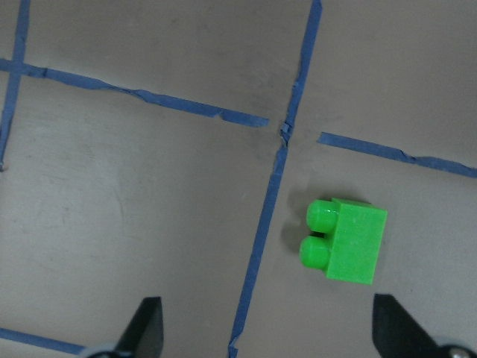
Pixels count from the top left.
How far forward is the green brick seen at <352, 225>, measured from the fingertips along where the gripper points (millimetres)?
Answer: 117 millimeters ahead.
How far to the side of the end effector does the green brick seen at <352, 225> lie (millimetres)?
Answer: Just about 77 millimeters to the right.
